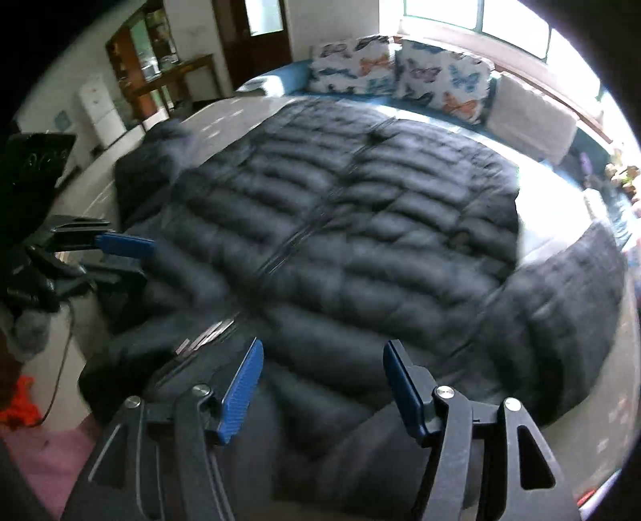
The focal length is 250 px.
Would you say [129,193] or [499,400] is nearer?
[499,400]

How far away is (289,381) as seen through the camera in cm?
17.4

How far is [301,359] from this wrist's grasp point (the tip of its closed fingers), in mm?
60

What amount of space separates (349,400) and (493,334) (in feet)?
0.39

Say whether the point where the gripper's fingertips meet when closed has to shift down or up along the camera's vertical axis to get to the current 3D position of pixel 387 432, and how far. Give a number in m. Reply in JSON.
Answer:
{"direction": "down", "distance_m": 0.062}

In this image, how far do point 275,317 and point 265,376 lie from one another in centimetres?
4.9

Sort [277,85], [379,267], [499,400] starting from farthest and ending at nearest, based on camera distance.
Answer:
[277,85]
[379,267]
[499,400]

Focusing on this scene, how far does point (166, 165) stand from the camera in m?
0.32

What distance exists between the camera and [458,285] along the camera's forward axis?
178mm

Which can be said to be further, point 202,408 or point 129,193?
point 129,193

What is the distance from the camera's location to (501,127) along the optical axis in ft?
3.21

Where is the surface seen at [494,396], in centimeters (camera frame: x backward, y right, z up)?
(-12.9, 12.5, -8.6)

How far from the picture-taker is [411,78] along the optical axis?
3.609 feet

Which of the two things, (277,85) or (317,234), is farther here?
(277,85)

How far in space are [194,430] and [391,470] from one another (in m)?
0.12

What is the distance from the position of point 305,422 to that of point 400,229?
18.2cm

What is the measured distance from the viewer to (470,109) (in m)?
1.05

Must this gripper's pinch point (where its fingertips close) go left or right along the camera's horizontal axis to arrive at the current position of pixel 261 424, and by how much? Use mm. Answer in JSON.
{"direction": "left", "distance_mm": 45}

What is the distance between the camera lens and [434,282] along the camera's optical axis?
0.18 m

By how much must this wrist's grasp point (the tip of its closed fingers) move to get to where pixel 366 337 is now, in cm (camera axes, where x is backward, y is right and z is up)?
(-4.9, 3.3, -0.9)

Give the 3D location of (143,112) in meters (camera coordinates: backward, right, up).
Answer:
(-2.283, -2.581, 2.382)

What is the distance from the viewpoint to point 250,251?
229mm

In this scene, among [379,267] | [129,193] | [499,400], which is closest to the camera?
[499,400]

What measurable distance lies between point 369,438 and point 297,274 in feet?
0.46

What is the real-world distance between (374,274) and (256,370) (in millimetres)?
128

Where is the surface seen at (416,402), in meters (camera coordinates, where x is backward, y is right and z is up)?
(-0.070, 0.032, -0.042)

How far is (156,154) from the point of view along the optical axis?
331mm
